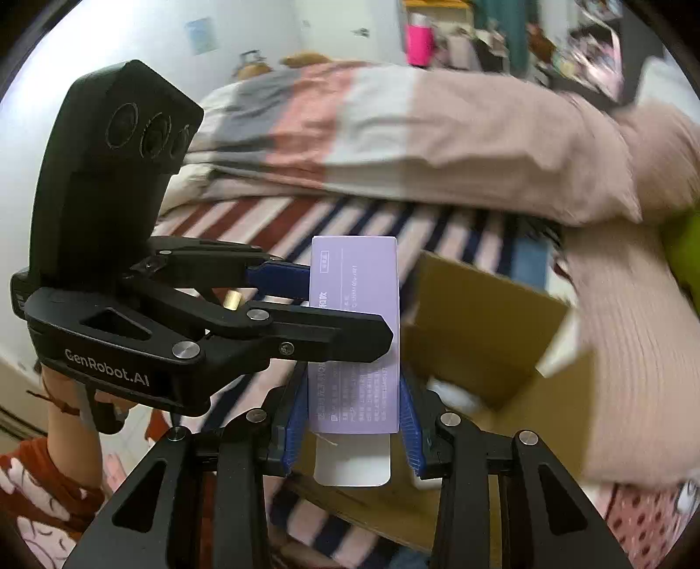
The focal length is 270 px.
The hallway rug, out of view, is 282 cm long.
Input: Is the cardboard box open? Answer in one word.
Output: Yes
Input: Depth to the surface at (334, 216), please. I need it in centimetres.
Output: 52.0 centimetres
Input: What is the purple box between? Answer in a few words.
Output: The gripper's jaws
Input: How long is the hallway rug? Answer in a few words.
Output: 282 cm
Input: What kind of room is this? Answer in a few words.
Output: A bedroom
